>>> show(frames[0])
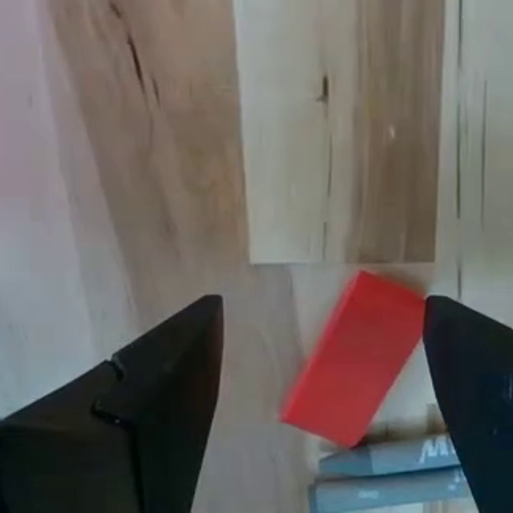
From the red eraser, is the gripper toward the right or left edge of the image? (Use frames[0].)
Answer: left
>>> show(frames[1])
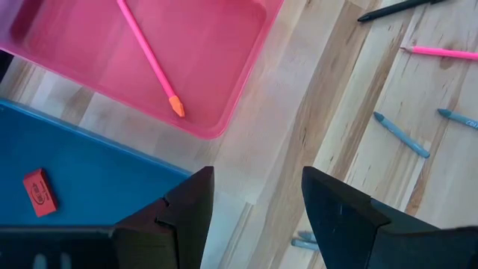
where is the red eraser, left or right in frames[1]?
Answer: left
